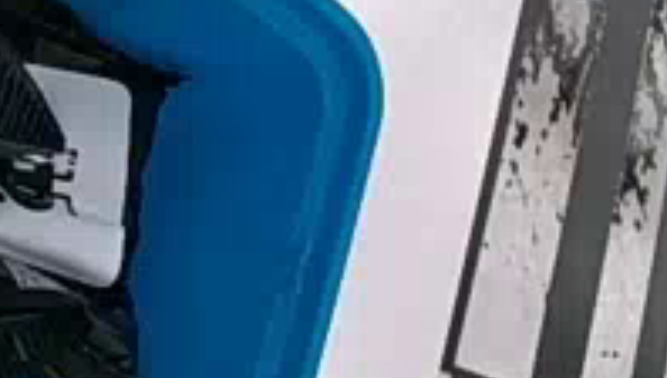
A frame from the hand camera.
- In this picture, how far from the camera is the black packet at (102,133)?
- 0.186 meters.
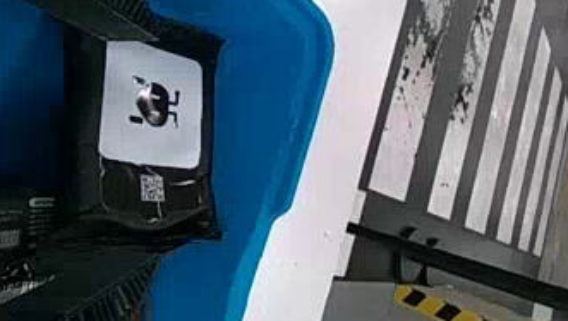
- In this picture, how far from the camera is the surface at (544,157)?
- 4.464 meters.
